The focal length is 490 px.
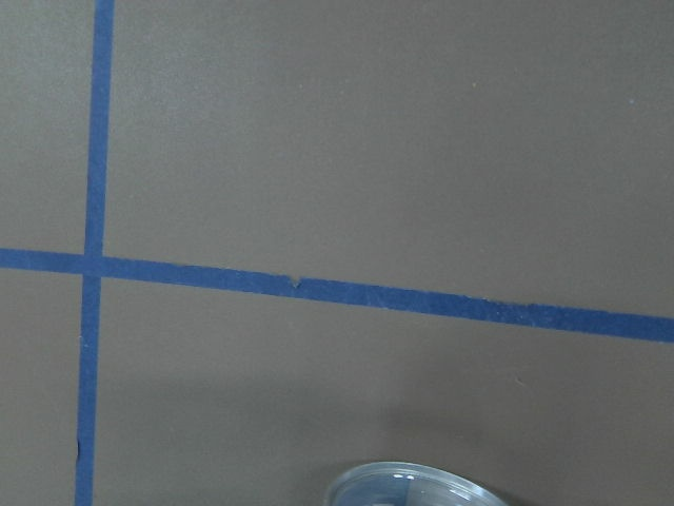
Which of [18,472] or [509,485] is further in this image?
[18,472]

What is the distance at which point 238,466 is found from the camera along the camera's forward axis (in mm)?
235

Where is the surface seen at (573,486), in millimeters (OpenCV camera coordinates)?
(101, 99, 209)

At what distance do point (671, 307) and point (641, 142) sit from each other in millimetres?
68

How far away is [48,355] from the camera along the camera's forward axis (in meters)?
0.250

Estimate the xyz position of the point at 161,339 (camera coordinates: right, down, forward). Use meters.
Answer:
(-0.085, 0.041, 0.238)

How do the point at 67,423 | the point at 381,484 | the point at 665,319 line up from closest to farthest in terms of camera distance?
1. the point at 665,319
2. the point at 381,484
3. the point at 67,423

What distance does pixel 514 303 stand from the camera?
0.684 ft

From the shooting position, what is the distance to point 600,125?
19.9 centimetres

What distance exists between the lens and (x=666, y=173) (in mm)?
196

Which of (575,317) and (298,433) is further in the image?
(298,433)

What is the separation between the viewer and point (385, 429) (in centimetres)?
22.1

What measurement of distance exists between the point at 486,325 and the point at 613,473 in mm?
82

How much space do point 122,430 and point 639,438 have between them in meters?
0.238

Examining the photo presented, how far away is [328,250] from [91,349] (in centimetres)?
13.1

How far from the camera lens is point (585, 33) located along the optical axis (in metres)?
0.198

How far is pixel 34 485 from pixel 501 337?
0.250 metres

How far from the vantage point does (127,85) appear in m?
0.234

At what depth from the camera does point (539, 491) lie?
0.211 m

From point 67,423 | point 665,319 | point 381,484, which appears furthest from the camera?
point 67,423

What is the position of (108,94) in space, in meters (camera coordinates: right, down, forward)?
(-0.110, -0.078, 0.236)

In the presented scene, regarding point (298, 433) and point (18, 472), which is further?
point (18, 472)

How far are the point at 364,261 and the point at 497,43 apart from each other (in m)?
0.107
